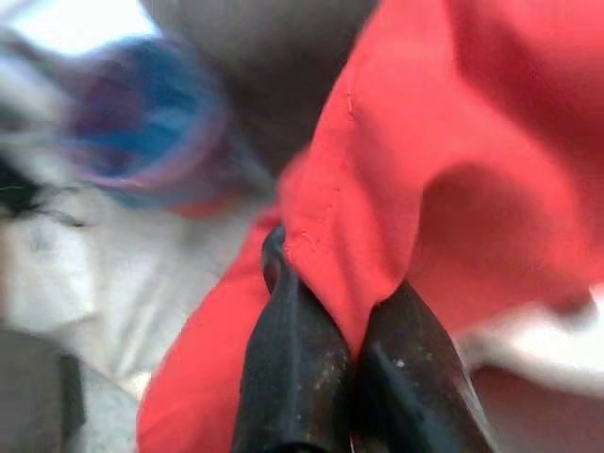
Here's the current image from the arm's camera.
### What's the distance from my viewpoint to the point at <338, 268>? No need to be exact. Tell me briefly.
It's 6 centimeters away.

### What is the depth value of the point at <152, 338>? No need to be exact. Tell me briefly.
It's roughly 74 centimeters from the lens.

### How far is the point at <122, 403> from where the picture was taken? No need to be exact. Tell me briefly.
I'd estimate 72 centimeters.

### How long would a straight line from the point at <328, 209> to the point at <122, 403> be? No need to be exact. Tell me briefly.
The distance is about 81 centimeters.

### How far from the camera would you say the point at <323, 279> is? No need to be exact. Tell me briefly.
The depth is 6 centimeters.

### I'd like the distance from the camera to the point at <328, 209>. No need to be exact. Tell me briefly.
I'd say 7 centimeters.

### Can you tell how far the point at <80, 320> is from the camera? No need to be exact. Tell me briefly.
About 78 centimeters from the camera.

